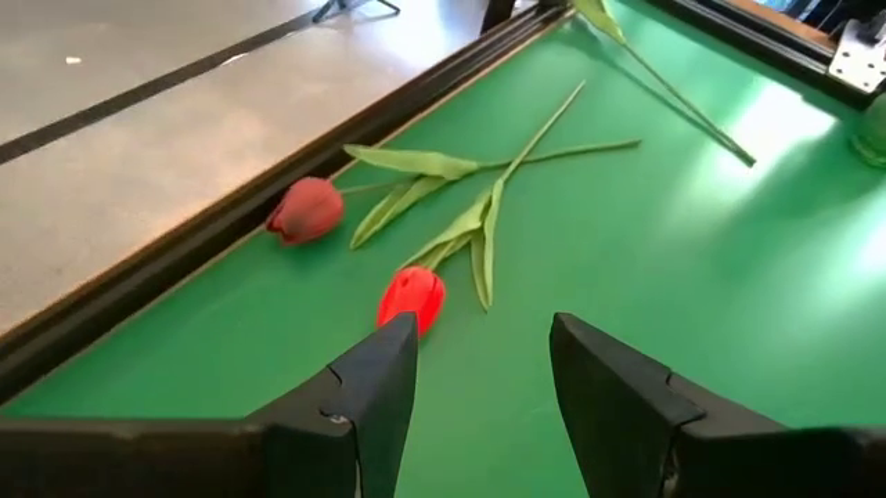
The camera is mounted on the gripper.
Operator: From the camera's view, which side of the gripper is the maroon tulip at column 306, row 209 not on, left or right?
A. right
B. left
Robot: A
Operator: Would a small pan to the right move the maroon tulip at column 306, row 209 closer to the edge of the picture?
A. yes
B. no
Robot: A
